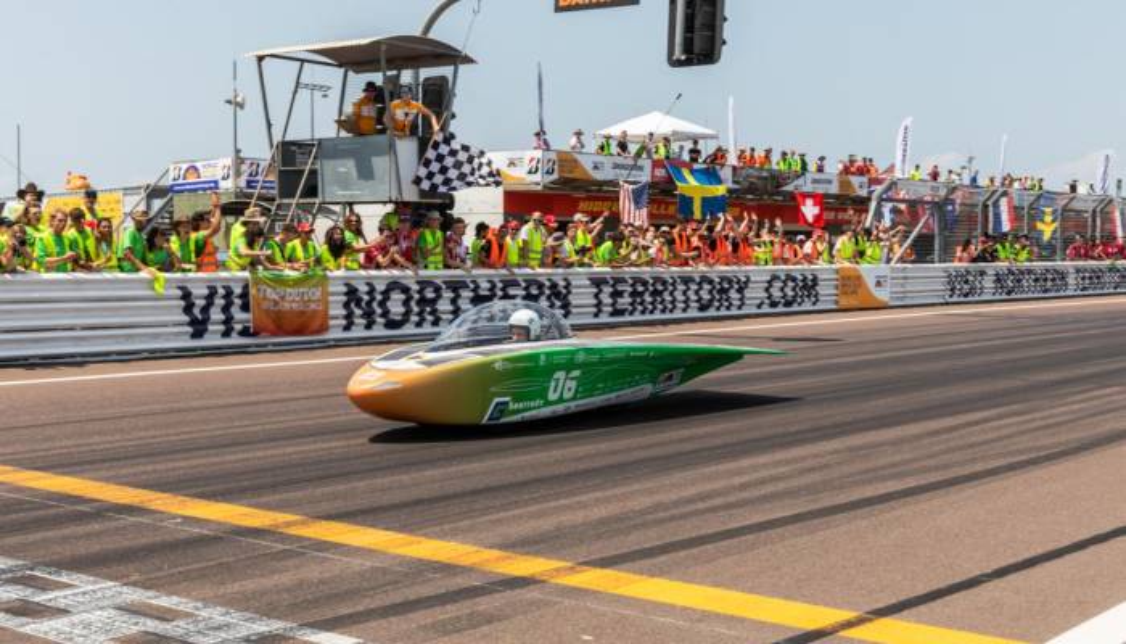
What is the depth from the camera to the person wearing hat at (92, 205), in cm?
1527.0
